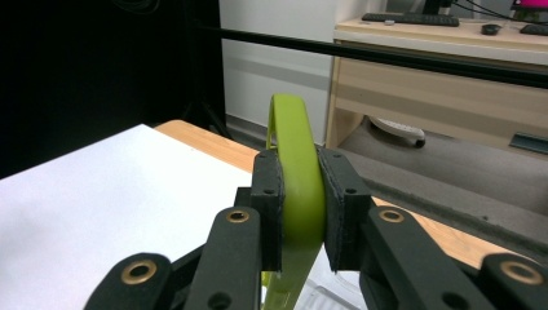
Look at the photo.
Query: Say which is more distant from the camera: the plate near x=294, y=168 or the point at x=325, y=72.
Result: the point at x=325, y=72
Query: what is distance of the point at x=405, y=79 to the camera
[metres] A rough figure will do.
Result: 1.26 metres
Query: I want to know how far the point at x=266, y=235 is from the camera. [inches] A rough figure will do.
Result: 3 inches
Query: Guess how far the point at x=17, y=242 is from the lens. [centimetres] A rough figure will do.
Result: 39 centimetres
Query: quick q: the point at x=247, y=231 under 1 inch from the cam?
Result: nope
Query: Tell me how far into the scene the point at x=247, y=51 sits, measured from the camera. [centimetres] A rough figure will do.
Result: 170 centimetres
